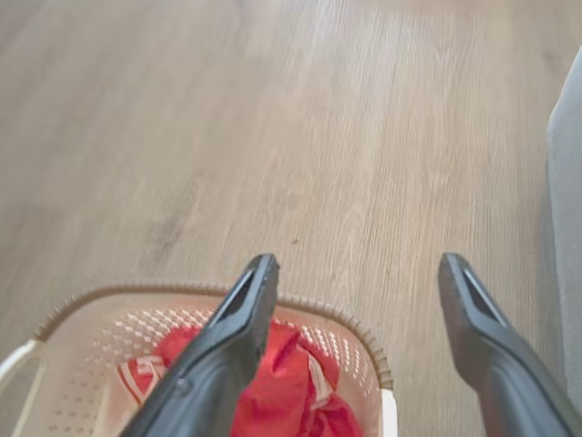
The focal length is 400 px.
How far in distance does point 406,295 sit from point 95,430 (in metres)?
0.337

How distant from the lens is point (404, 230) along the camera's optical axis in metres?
0.490

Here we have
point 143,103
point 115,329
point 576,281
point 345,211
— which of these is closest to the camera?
point 576,281

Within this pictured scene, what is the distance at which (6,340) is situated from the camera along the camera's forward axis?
54.5 centimetres

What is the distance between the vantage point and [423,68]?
603 mm

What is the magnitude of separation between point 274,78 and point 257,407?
1.620 ft

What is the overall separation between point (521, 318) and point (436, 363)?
0.106 metres

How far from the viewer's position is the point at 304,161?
22.50 inches

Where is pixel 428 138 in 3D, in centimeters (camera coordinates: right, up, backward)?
(19.4, 11.3, -54.3)

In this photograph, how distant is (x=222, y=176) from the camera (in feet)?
1.943

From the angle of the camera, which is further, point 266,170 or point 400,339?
point 266,170

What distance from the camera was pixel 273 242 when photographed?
526 millimetres

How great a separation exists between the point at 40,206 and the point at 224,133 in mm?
282

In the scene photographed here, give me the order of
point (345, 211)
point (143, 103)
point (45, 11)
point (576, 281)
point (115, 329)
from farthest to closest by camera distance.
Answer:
1. point (45, 11)
2. point (143, 103)
3. point (345, 211)
4. point (115, 329)
5. point (576, 281)

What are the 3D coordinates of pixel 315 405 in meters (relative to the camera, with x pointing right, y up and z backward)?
(0.023, -0.169, -0.373)

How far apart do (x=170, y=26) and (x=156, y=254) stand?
18.36 inches

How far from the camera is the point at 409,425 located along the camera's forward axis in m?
0.398

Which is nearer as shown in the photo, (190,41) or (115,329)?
(115,329)

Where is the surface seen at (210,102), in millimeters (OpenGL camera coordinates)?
(-127, 187, -665)

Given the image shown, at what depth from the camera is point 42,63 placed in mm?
803

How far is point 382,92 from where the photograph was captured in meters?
0.597

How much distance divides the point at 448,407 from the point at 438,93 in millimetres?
425
